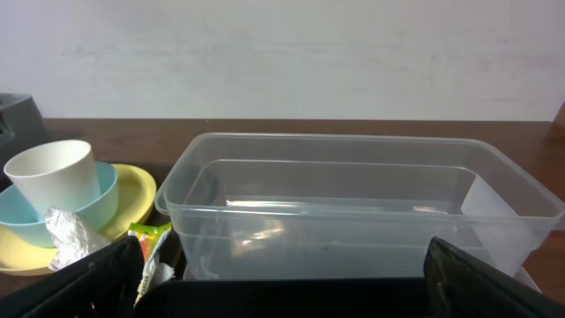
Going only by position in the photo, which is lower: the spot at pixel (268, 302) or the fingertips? the spot at pixel (268, 302)
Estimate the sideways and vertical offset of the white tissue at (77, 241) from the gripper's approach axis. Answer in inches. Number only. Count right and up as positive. -7.0, -3.8
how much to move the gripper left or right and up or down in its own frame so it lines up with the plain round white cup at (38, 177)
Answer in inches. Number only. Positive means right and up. -9.2, -2.4
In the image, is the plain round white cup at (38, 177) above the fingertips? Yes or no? yes
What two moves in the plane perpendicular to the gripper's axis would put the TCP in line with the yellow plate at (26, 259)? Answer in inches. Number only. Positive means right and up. -10.2, -5.7
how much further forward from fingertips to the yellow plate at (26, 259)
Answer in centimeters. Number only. 14.8
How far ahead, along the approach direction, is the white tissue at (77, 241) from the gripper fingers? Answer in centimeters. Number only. 12.1
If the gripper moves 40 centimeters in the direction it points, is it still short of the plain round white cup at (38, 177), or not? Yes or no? no
